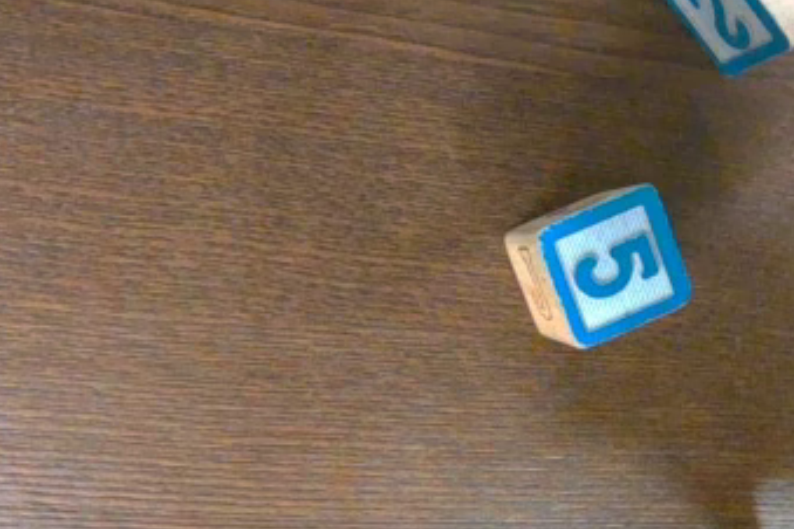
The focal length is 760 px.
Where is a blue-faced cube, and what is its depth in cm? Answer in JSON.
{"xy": [598, 265], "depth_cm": 17.5}
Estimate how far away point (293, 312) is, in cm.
20.1
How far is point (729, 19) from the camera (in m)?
0.18
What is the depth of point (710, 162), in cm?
20.5
